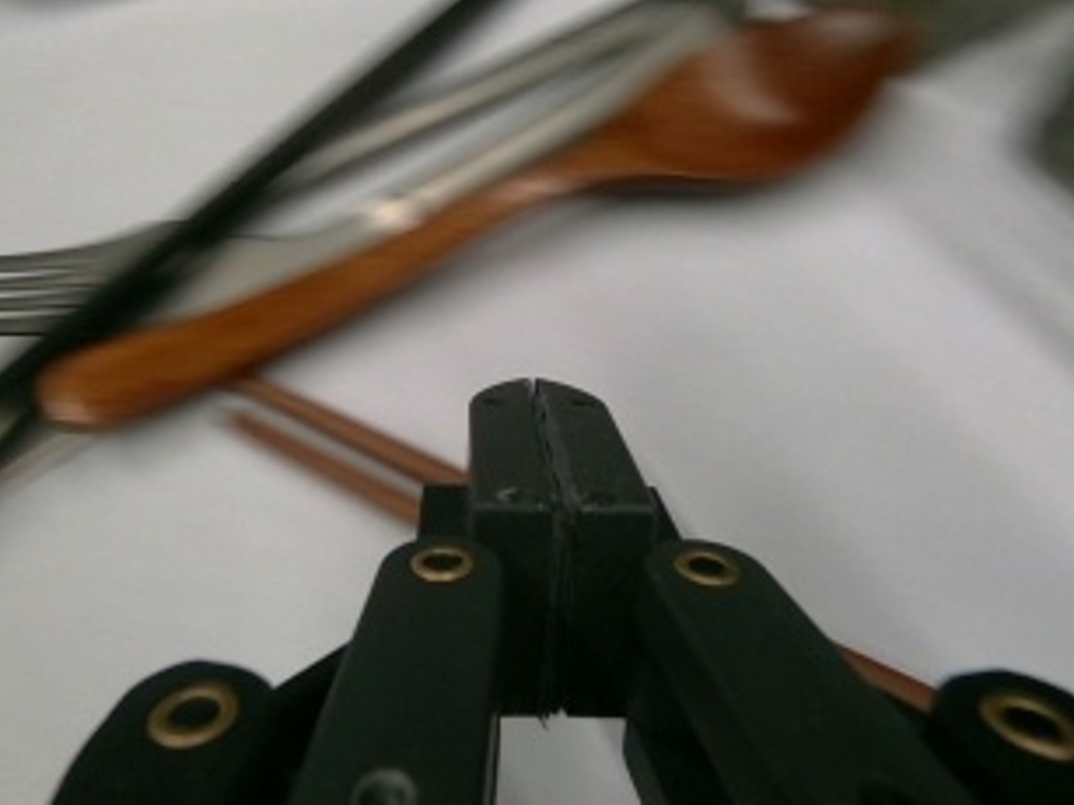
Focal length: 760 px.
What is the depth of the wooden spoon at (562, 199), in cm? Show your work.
Actual size: about 17.7 cm
Edges: (89, 430), (910, 30)
Size in pixels = sqrt((910 - 89)^2 + (430 - 30)^2) = 913 px
Depth = focal length * actual size / size in pixels = 760 * 17.7 / 913 = 14.7 cm
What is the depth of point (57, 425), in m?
0.14
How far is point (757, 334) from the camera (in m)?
0.14
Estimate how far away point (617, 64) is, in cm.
17.3
